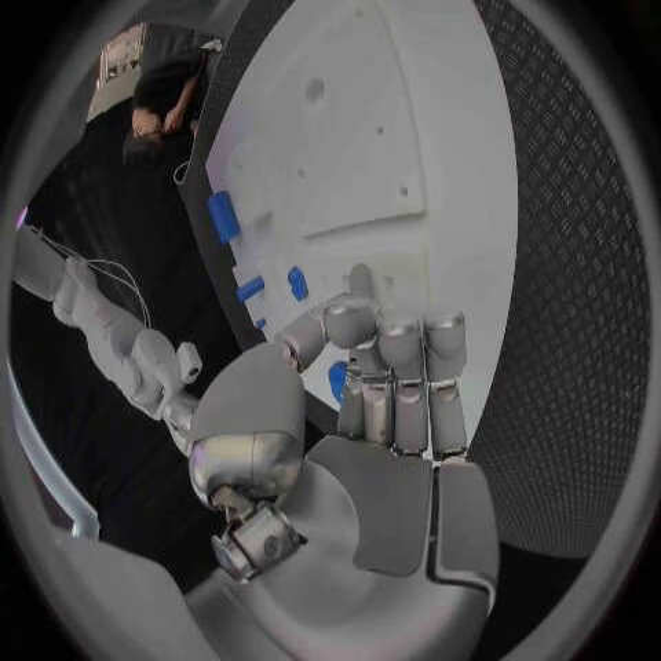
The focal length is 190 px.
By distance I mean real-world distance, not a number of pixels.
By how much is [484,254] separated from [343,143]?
0.096 meters

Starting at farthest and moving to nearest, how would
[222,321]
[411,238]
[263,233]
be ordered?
[222,321] → [263,233] → [411,238]

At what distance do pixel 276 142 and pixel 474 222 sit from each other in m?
0.157

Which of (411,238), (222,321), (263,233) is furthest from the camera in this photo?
(222,321)

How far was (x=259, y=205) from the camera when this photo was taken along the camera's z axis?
16.1 centimetres

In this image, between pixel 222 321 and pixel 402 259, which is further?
pixel 222 321

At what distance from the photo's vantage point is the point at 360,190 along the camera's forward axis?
102mm

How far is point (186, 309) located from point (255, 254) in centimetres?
55.4

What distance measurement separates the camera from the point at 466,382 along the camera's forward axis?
11.4cm

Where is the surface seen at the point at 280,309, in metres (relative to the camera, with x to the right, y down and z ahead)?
(-0.072, -0.023, 0.246)

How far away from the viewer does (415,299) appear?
0.366 feet

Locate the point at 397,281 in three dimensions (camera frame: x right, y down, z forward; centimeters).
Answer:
(4.1, -2.5, 11.4)

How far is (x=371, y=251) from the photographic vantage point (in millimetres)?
118

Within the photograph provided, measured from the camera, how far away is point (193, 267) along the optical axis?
554 millimetres

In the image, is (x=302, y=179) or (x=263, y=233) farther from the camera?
(x=263, y=233)

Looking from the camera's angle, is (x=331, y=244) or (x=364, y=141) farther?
(x=331, y=244)

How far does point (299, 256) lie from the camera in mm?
177

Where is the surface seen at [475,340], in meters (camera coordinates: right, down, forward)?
(0.091, 0.005, 0.098)

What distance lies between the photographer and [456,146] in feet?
0.206

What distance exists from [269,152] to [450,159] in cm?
14.9

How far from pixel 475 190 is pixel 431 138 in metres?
0.031

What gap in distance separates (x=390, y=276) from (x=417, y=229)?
30 millimetres

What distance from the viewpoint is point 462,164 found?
0.065 metres
